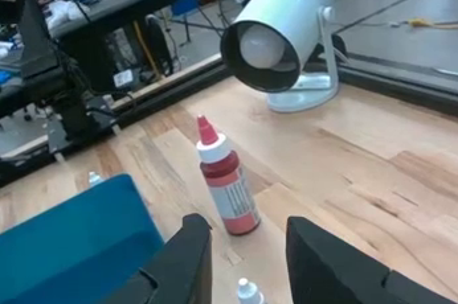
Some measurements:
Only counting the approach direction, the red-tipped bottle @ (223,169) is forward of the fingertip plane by ten inches.
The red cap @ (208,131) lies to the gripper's left.
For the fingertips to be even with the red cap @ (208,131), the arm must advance ten inches.
